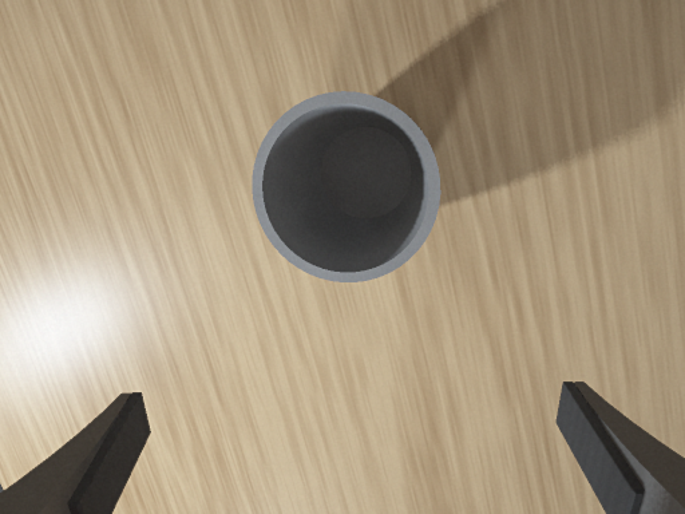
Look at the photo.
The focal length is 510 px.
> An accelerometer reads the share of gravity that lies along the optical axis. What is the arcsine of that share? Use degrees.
72
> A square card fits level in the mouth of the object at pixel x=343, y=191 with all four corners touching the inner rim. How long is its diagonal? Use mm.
61
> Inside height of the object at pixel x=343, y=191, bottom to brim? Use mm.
62
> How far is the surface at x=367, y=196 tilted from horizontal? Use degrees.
0
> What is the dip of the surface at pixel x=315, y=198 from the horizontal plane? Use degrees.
76
